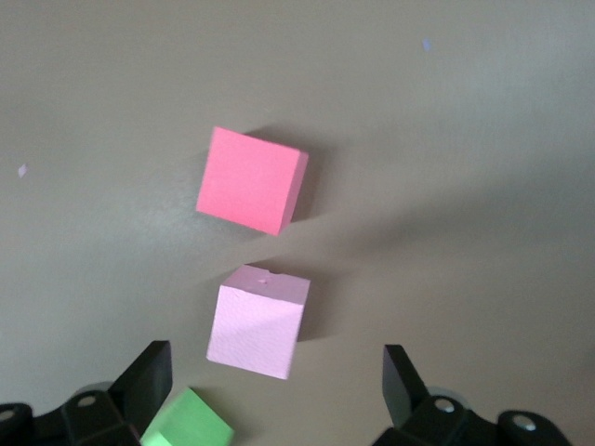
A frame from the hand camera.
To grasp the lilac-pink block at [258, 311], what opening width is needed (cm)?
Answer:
6.0
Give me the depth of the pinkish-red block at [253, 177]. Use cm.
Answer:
24.0
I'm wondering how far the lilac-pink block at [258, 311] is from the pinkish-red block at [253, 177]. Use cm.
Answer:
9.4
